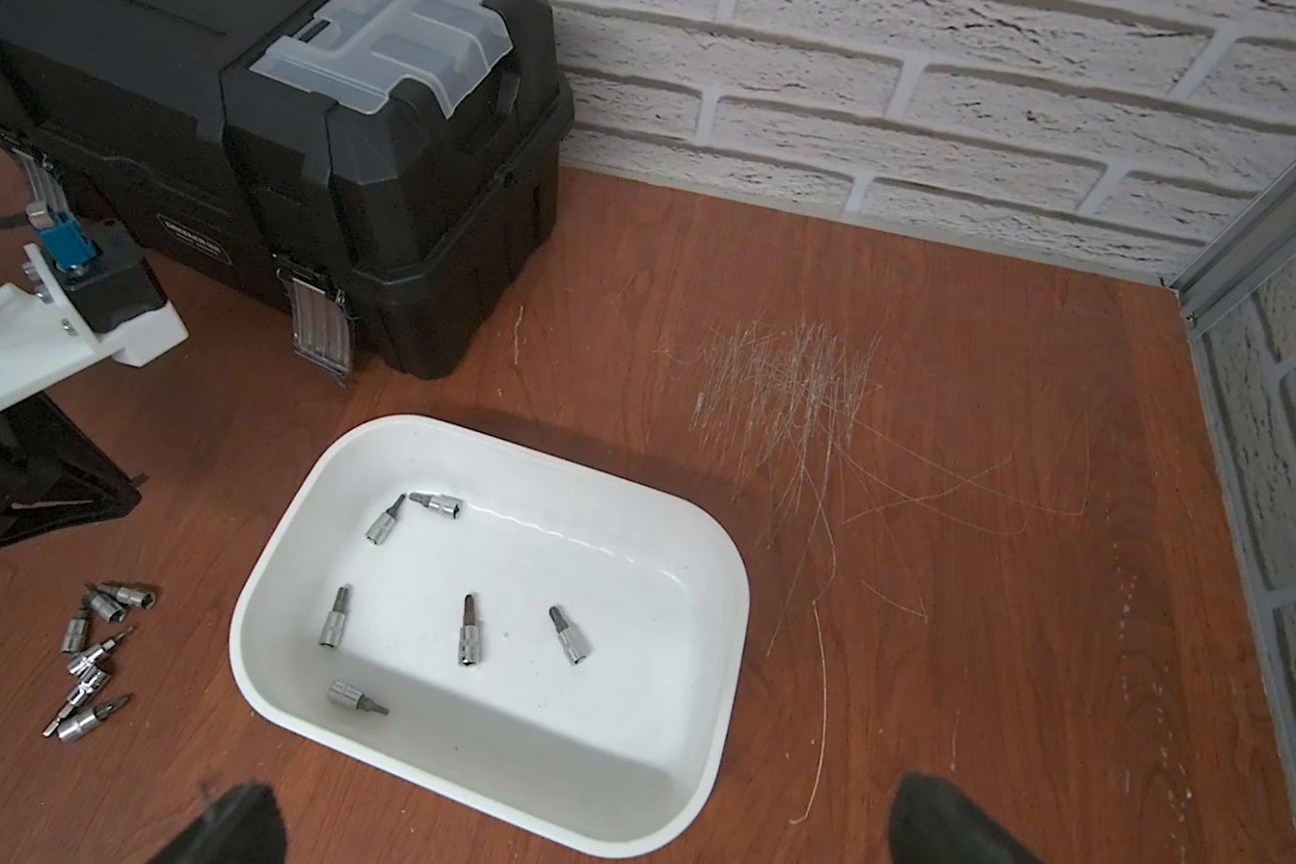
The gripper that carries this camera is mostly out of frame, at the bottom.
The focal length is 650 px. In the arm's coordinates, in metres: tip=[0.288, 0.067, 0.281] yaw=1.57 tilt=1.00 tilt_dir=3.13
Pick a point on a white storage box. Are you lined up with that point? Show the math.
White storage box: at (586, 748)
Where the gripper would land if it went straight down: (581, 849)
Gap right in the image ≈ 0.003 m
Gap up in the image ≈ 0.046 m
Image right, in the arm's axes = (cos(yaw), sin(yaw)) = (cos(1.57), sin(1.57)) = (0.001, 1.000)
Image up, in the arm's axes = (-sin(yaw), cos(yaw)) = (-1.000, 0.001)
Move = gap right × image right + gap up × image up = 0.003 × (0.001, 1.000) + 0.046 × (-1.000, 0.001) = (-0.046, 0.003) m
Goal = tip + move = (0.288, 0.067) + (-0.046, 0.003) = (0.242, 0.070) m
Length of the move = √((-0.046)² + 0.003²) = 0.046 m
Lined up (within 0.02 m)? 0.046 ≥ 0.02, so no
